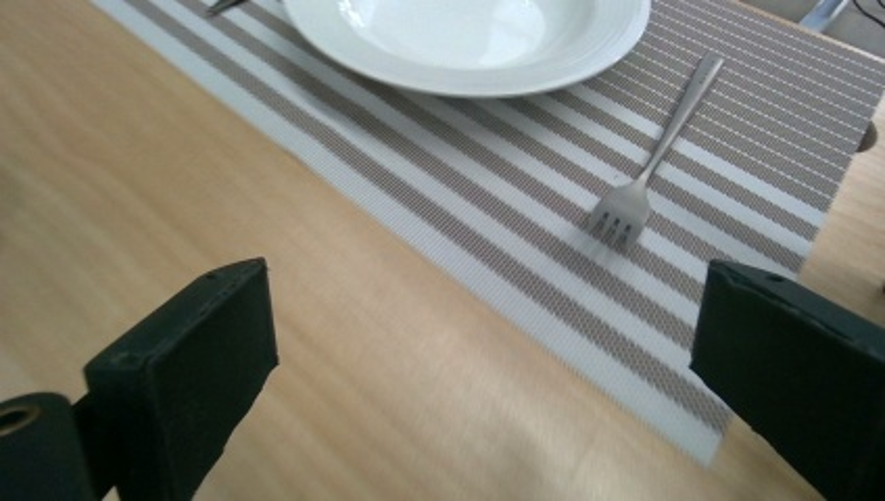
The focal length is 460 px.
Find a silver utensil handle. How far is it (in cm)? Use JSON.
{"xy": [708, 67], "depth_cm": 27.4}
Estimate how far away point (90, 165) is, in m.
0.226
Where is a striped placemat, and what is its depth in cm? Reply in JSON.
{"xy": [483, 174], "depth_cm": 23.1}
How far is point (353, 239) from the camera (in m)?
0.209
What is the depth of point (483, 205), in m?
0.221
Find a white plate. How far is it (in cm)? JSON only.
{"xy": [449, 46], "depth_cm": 27.2}
